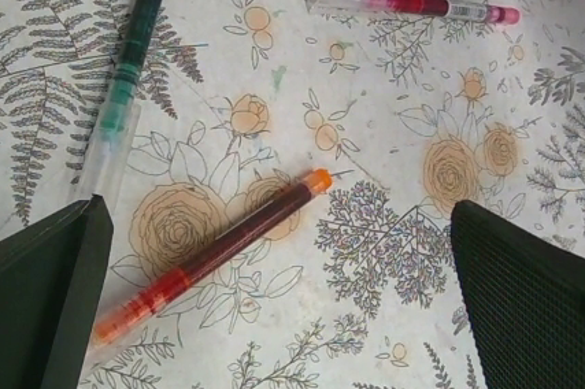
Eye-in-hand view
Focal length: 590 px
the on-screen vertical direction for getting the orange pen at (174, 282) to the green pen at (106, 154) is up
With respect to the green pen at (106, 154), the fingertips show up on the right side of the frame.
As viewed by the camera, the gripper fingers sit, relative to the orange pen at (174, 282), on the right.
